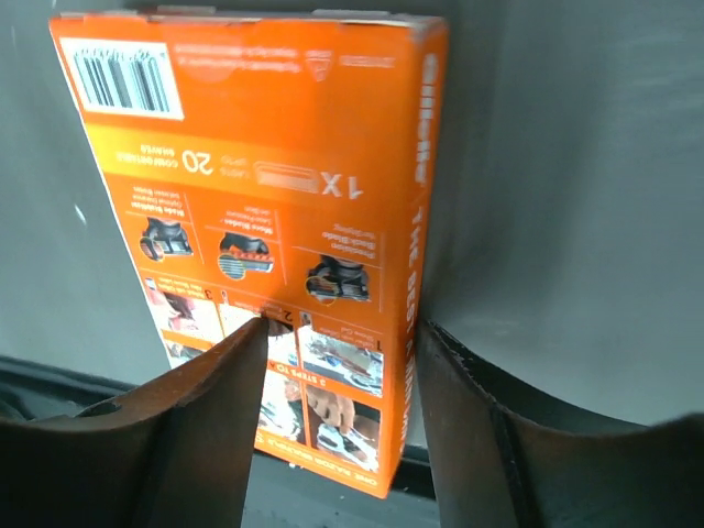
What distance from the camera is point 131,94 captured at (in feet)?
0.35

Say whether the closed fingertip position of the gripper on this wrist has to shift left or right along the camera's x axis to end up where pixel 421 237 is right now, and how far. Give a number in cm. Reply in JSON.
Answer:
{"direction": "right", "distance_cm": 2.3}

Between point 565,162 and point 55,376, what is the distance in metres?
0.37

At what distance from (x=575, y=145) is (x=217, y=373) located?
98mm

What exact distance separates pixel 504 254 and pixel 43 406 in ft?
1.31

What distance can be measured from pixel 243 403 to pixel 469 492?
0.06m

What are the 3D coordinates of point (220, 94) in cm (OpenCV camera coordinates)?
(-3.0, -4.0, 9.8)

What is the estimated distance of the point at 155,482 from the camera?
2.40 inches

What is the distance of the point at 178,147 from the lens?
0.11 m

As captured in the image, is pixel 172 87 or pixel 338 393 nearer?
pixel 172 87

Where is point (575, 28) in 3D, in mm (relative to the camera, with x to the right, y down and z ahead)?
(47, -50, 89)

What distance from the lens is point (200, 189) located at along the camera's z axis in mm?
119

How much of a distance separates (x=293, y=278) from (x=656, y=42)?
0.328 feet

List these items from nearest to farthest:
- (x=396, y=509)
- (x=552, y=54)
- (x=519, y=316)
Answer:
1. (x=552, y=54)
2. (x=519, y=316)
3. (x=396, y=509)

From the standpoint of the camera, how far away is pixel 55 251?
219 millimetres

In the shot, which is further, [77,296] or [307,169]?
[77,296]

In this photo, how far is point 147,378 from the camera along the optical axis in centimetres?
26.0

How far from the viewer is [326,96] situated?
8.9cm

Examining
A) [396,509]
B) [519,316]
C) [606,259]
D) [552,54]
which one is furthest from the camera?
[396,509]

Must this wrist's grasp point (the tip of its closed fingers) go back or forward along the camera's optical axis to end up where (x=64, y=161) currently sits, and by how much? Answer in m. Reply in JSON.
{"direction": "forward", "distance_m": 0.027}

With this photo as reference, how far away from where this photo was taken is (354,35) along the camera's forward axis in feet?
0.26

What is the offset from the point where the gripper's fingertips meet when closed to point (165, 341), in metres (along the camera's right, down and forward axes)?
(-0.072, 0.010, 0.024)

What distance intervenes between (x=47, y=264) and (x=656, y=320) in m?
0.27

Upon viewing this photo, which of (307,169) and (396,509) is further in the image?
(396,509)

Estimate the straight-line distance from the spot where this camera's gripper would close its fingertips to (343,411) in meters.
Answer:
0.03

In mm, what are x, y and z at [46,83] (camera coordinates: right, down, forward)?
(-112, -68, 156)

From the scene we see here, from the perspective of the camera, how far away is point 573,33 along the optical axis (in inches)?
3.54
